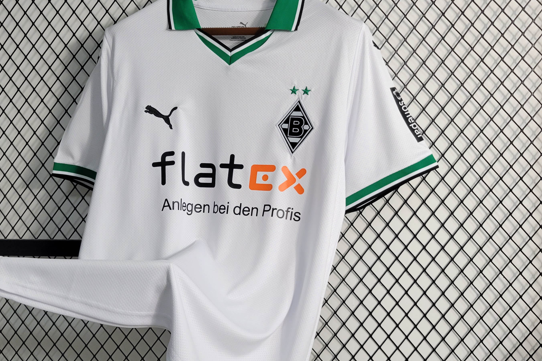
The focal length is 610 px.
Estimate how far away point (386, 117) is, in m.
0.890
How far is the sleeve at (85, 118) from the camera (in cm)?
100.5
